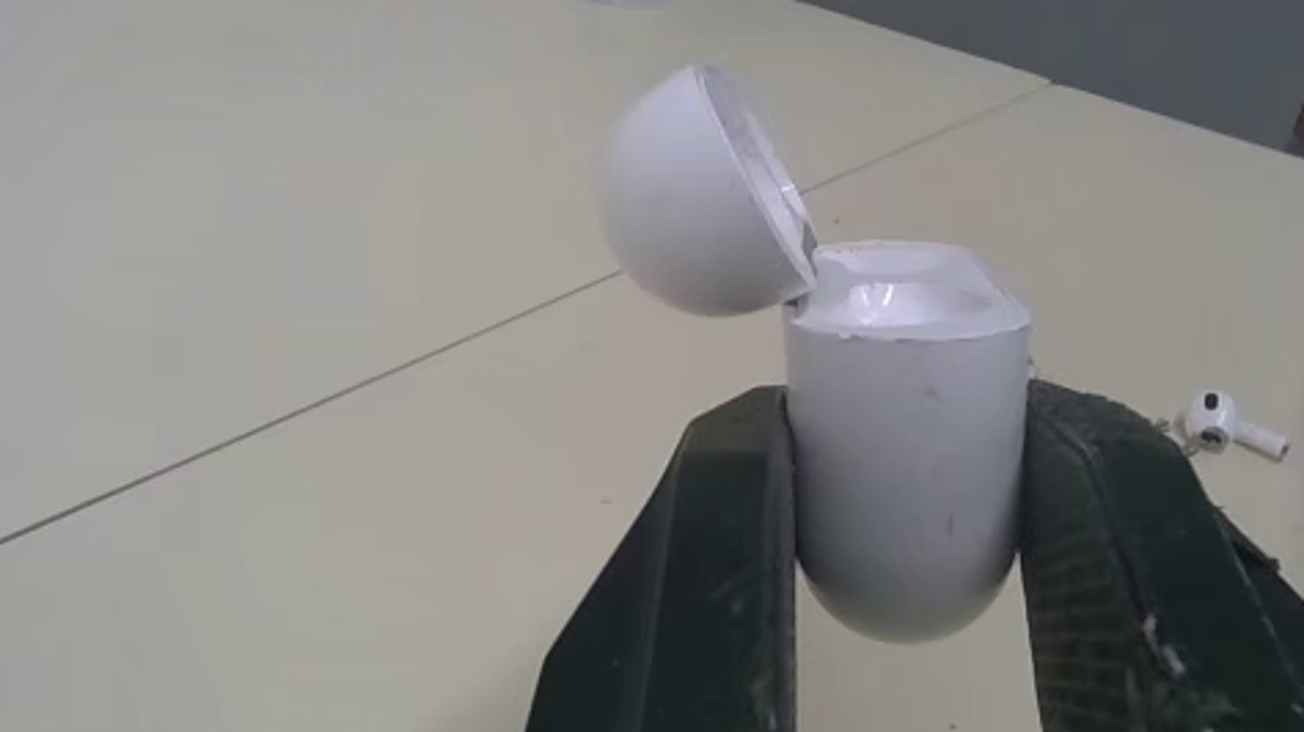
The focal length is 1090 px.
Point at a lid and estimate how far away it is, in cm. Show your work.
Pixel: (702, 210)
Opposite edges: (639, 100), (754, 310)
Span in pixels = sqrt((754 - 639)^2 + (310 - 100)^2) = 239 px
Real span ≈ 1.9 cm
Depth = focal length * real span / span in pixels = 1090 * 1.9 / 239 = 8.7 cm
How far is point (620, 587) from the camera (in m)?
0.07
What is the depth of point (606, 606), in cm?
6.8
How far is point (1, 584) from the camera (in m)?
0.20
